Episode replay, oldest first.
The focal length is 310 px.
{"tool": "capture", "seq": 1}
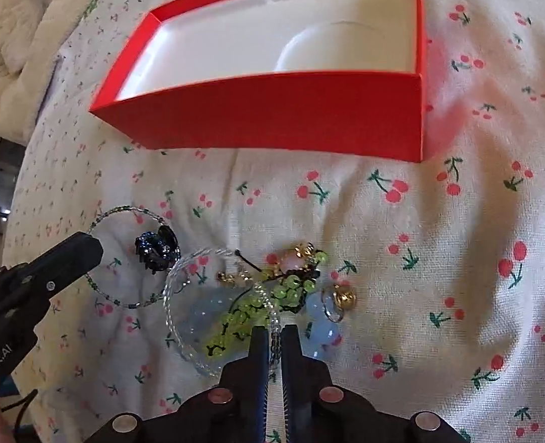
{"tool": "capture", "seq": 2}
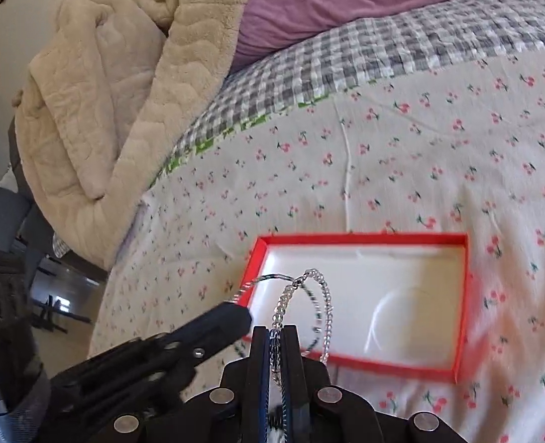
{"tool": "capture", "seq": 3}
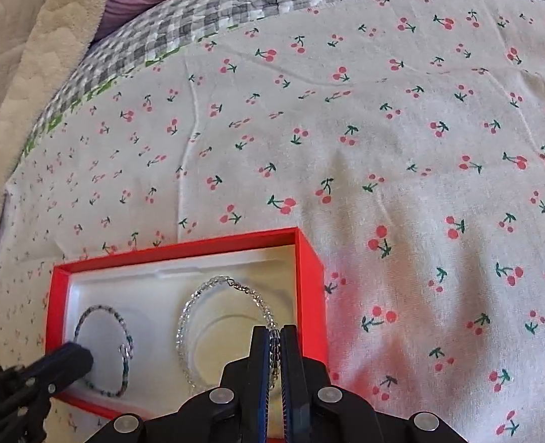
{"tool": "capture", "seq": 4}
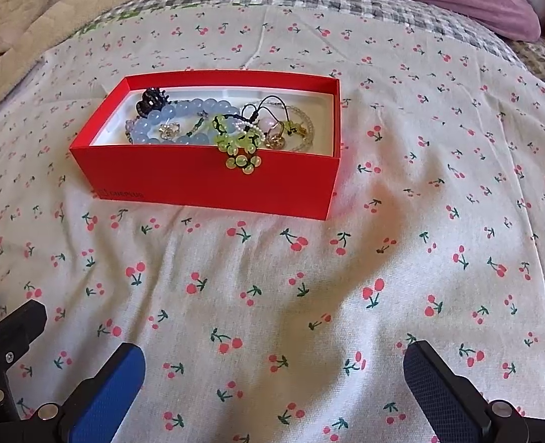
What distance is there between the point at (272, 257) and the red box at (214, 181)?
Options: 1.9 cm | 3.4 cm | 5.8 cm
5.8 cm
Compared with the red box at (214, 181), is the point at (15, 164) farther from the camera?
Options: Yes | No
Yes
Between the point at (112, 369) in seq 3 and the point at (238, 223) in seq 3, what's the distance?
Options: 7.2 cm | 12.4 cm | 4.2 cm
12.4 cm
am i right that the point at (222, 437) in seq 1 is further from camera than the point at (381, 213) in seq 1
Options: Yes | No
No
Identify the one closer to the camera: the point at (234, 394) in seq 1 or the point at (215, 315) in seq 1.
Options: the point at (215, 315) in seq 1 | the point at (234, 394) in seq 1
the point at (234, 394) in seq 1
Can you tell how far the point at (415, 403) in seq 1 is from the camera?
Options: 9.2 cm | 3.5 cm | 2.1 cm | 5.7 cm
9.2 cm
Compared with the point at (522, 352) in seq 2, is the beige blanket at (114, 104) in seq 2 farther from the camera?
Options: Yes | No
Yes
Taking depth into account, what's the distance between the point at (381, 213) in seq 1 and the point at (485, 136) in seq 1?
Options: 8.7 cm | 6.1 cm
6.1 cm
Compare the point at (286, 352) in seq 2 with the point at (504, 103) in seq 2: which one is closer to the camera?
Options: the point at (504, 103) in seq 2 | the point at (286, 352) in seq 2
the point at (286, 352) in seq 2
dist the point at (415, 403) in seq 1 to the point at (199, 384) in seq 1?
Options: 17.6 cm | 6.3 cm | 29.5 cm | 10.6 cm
10.6 cm
